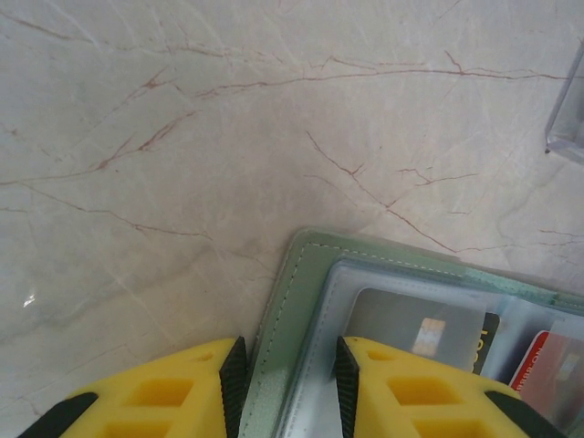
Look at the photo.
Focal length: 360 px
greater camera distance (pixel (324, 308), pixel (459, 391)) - Pixel (324, 308)
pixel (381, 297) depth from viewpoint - 9.4 cm
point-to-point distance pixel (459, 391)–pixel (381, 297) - 3.4 cm
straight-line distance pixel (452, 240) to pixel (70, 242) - 10.0 cm
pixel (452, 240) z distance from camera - 10.7 cm
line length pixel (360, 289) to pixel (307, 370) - 2.6 cm
